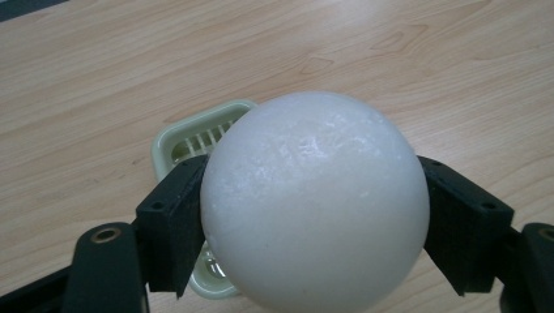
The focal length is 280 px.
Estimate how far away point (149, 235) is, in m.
0.067
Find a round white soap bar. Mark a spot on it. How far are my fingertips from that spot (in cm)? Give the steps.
Where the fingertips would meet: at (301, 175), depth: about 11.4 cm
Round white soap bar: at (316, 198), depth: about 6.8 cm
Ahead = object depth - fingertip depth = 6.8 - 11.4 = -4.6 cm
Right of the fingertips: about 0.0 cm
Down from the fingertips: about 0.3 cm
Distance = sqrt(ahead^2 + right^2 + down^2) = sqrt((-4.6)^2 + 0.0^2 + 0.3^2) = 4.6 cm
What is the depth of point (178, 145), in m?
0.208
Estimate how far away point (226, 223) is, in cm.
7.2
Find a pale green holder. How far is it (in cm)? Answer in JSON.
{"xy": [187, 140], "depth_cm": 20.9}
